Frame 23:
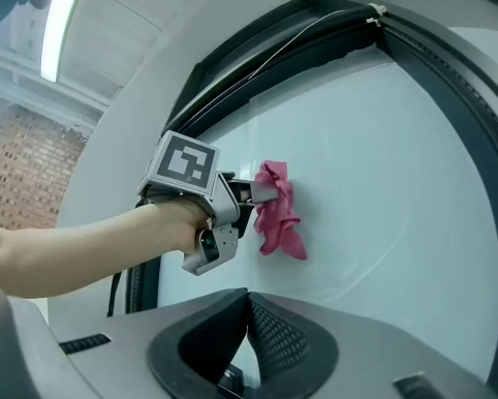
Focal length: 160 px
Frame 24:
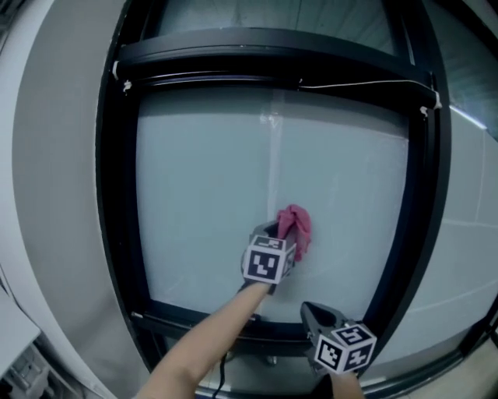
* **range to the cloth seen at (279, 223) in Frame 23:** 0.239 meters.
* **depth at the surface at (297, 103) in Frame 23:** 0.349 meters.
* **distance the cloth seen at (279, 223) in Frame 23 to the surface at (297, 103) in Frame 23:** 0.308 meters.
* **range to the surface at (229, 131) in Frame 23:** 0.478 meters.
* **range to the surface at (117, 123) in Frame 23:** 0.515 meters.
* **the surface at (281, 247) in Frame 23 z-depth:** 0.252 meters.
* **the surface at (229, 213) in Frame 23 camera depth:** 0.172 meters.
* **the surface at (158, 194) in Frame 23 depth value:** 0.164 meters.
